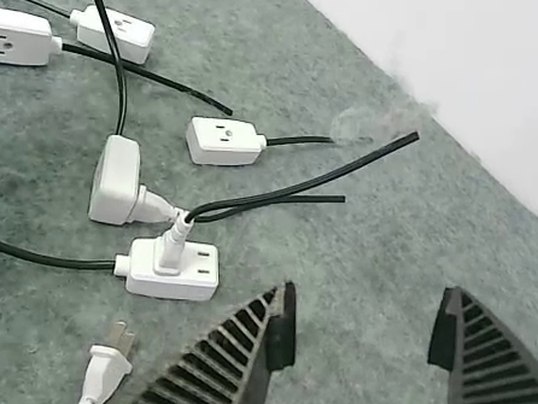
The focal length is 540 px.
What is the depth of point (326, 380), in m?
0.33
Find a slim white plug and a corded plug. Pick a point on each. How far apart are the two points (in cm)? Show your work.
Slim white plug: pixel (217, 142), depth ≈ 38.1 cm
Corded plug: pixel (169, 267), depth ≈ 30.4 cm
Difference across the image ≈ 7.9 cm
Depth difference = 38.1 − 30.4 = 7.7 cm
Total distance = √(difference across the image² + depth difference²) = √(7.9² + 7.7²) = 11.0 cm
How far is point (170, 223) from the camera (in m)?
0.35
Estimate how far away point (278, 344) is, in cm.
11.5
